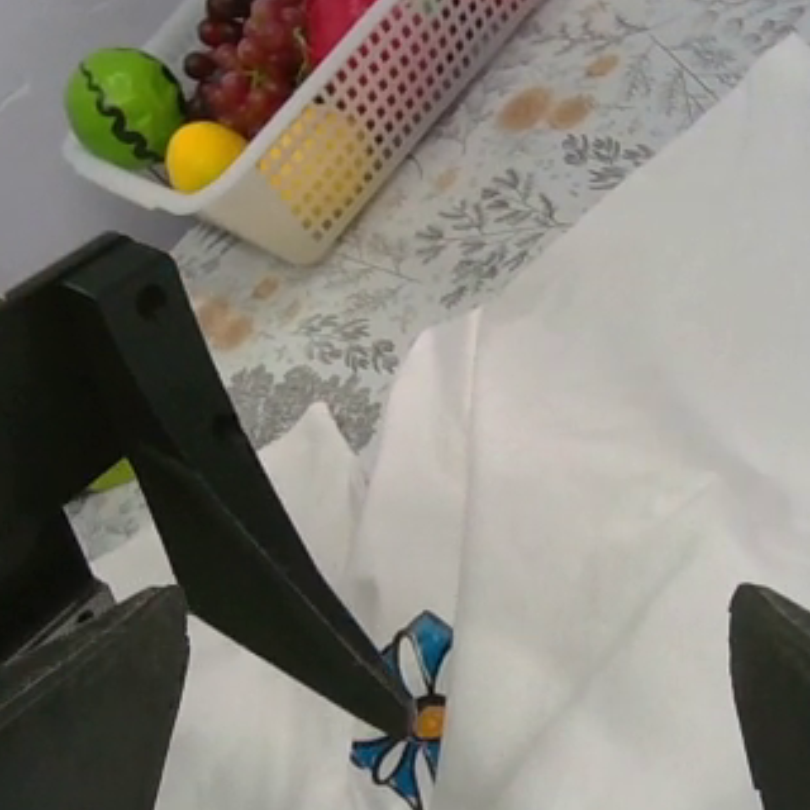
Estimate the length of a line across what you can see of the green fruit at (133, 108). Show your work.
Real size ~ 7.7 cm
Endpoints: (67, 108), (180, 108)
Size in the image = 180 - 67 = 113 px
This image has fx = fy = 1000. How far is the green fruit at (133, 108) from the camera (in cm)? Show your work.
Distance from the camera = focal length * real size / size in the image = 1000 * 7.7 / 113 = 68.1 cm
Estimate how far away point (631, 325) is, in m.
0.486
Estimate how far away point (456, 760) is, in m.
0.400
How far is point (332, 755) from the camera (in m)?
0.444
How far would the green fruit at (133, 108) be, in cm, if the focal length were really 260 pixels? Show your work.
Distance from the camera = focal length * real size / size in the image = 260 * 7.7 / 113 = 17.7 cm
